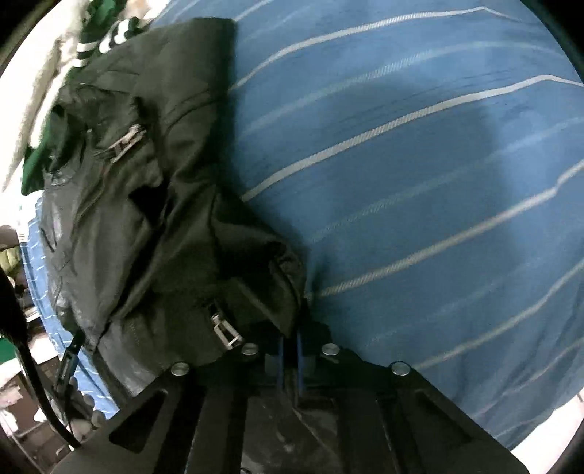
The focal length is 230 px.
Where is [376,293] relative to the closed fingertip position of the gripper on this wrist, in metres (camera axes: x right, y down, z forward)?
(0.042, -0.014, -0.026)

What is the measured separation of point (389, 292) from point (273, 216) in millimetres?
69

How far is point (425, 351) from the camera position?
10.1cm

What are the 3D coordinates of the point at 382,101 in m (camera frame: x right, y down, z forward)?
(0.044, -0.070, 0.084)

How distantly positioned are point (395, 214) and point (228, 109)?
0.339ft

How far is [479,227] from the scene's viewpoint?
0.082 m

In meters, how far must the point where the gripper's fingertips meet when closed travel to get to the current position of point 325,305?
0.025

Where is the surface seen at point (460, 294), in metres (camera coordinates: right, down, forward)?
(0.089, 0.024, 0.090)

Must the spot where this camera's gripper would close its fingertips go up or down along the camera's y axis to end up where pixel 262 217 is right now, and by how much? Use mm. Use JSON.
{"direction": "up", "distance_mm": 52}

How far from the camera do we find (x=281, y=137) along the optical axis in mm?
100

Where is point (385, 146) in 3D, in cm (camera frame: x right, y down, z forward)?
(4.4, -4.6, 8.9)

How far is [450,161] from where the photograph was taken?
0.263ft

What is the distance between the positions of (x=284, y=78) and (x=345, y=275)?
0.350 ft

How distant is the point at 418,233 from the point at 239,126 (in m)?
0.104

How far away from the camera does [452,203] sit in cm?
8.4

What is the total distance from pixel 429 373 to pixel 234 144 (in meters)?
0.176

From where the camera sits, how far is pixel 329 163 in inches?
3.83

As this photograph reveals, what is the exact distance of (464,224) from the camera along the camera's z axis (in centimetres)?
8.4

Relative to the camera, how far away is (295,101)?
0.095 meters

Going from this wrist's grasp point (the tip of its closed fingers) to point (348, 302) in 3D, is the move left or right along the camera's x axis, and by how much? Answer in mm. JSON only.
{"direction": "right", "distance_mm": 28}

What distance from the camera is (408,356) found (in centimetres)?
10.4
